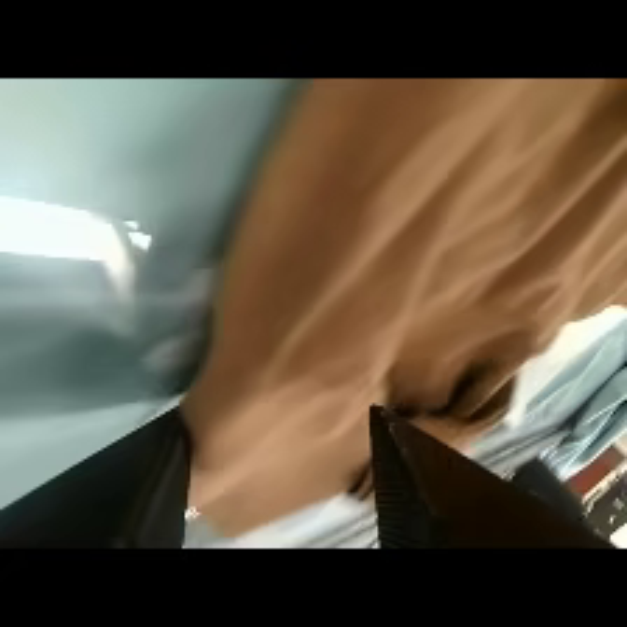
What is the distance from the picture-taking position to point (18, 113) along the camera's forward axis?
95mm

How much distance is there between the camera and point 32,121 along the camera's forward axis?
9.7 cm

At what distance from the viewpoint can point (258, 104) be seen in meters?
0.120

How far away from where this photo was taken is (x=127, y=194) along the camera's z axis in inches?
4.58

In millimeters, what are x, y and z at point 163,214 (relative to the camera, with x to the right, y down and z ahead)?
(-24, -20, 125)

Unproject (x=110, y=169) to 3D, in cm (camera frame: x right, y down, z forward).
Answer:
(-3.0, -2.6, 11.1)

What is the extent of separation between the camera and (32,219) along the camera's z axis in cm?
10.8

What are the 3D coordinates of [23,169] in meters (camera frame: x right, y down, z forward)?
(-0.040, -0.023, 0.101)

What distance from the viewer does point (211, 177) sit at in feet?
0.411

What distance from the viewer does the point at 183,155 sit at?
117 millimetres

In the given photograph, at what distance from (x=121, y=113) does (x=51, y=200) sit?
0.018 metres

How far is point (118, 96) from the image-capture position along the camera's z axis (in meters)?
0.102

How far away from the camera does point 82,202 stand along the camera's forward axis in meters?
0.112
